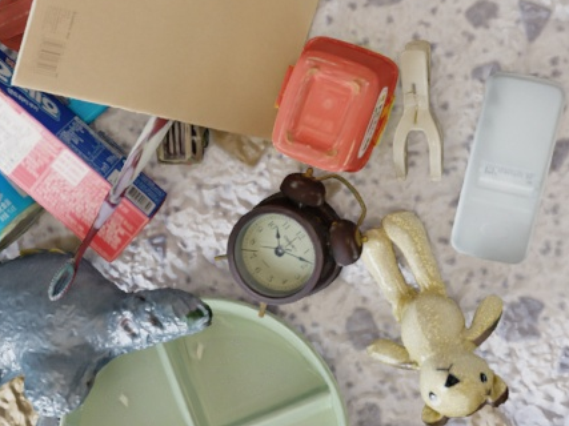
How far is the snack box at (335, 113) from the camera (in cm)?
87.8
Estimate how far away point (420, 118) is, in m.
0.861
